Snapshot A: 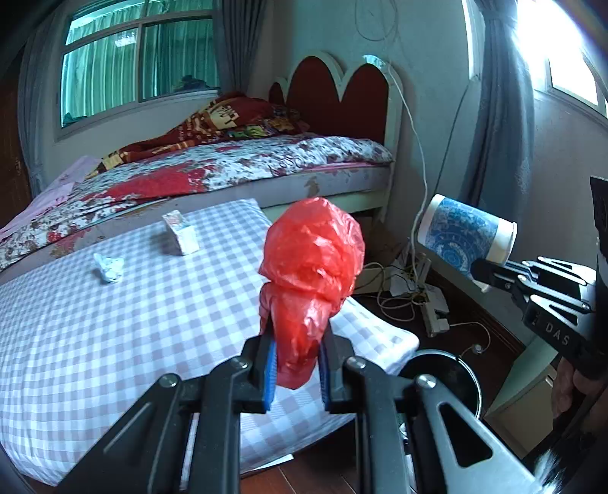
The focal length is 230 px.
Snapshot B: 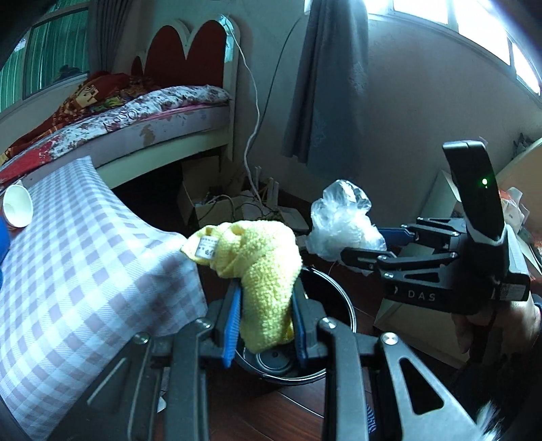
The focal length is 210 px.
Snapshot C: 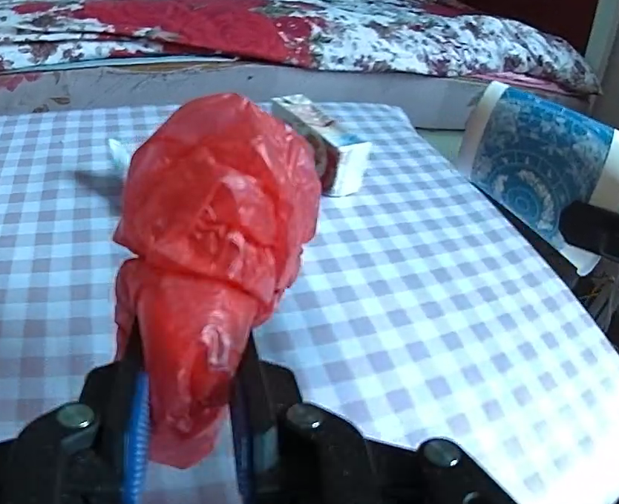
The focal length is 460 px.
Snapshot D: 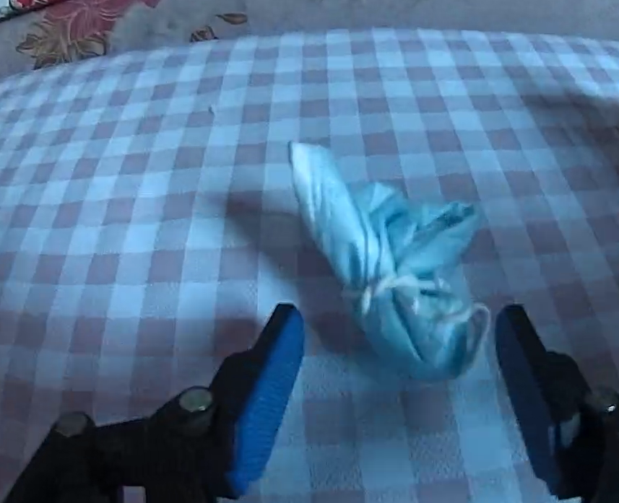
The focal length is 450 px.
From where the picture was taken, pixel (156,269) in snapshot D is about 6.4 in away.
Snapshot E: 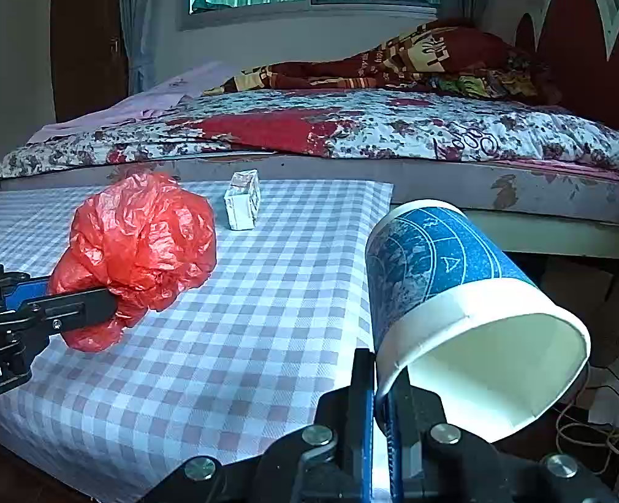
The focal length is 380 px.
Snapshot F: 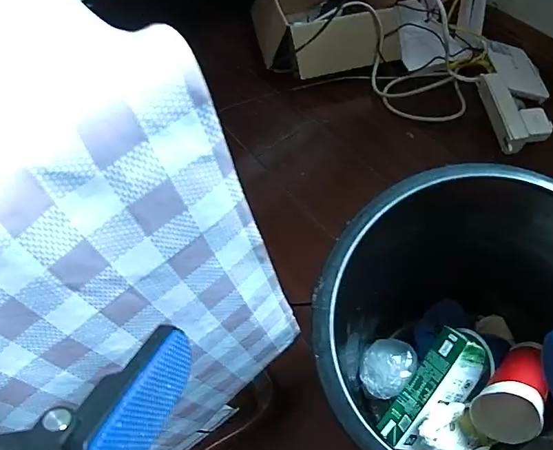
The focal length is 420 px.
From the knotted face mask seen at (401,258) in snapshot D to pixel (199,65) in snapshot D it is 7.4 in.
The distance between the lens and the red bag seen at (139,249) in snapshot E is 6.5 in.
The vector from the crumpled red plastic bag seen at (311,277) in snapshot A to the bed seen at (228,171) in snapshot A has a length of 24.6 in.
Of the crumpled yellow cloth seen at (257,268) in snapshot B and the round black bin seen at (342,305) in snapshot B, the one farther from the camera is the round black bin.
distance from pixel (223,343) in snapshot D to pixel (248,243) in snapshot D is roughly 1.6 in
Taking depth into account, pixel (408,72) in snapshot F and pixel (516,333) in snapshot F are 19.8 in apart.
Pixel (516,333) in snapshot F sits 15.7 in from the camera.
